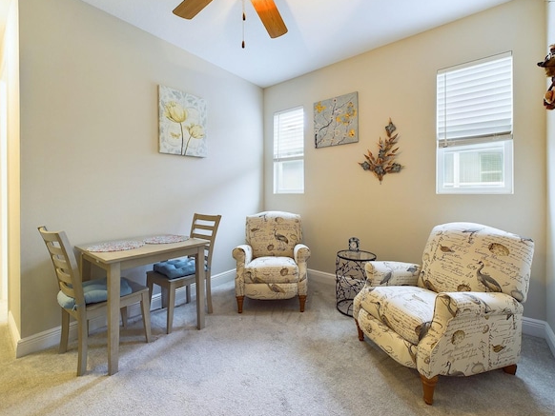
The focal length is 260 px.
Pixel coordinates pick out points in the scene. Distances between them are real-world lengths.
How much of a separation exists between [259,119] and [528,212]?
3.20 meters

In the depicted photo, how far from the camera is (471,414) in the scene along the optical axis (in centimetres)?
136

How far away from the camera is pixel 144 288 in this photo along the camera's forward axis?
6.69 feet

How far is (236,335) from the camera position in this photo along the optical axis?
7.16 ft

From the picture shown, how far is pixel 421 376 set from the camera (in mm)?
1438

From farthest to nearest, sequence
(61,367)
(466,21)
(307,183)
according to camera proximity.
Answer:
(307,183) > (466,21) > (61,367)

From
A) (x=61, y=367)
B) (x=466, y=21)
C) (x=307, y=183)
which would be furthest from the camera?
(x=307, y=183)

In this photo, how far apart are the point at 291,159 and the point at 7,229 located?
3.03m

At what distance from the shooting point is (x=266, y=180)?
12.7 feet

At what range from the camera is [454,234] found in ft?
6.35

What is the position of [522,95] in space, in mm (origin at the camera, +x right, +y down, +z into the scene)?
(1998, -921, 2005)

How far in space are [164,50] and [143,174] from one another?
4.32ft

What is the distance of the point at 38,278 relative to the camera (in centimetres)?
204

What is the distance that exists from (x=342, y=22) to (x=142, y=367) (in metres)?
3.21

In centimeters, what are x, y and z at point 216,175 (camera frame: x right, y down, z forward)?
(-75, -41, 326)

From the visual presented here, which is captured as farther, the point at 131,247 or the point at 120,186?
the point at 120,186

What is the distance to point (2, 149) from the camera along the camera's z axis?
262 cm

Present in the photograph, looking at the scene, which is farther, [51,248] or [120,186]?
[120,186]

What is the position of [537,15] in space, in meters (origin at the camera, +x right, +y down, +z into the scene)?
(2.06, -1.53, 1.92)

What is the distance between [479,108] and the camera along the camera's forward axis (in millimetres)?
2202

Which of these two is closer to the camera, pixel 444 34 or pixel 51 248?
pixel 51 248

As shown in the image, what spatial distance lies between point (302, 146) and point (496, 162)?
6.87ft

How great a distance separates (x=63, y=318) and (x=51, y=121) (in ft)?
4.83
